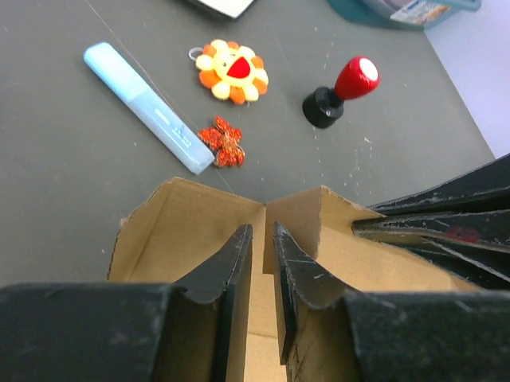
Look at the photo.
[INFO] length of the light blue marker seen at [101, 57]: 12 cm
